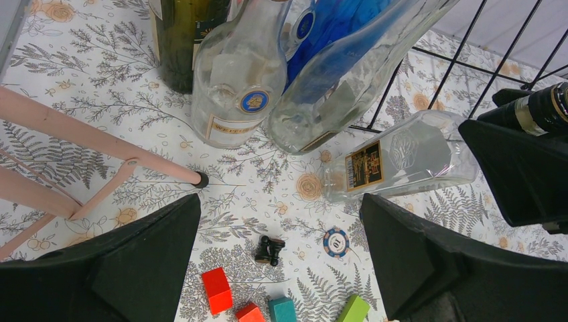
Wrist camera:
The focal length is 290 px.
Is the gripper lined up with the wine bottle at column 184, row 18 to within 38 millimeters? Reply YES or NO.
NO.
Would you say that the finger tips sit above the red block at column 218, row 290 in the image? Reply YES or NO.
YES.
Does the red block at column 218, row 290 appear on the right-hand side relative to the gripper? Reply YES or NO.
NO.
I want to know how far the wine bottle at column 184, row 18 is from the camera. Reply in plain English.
I'd say 254 millimeters.
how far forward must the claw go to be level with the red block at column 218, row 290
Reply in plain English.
That'd be 17 millimeters.
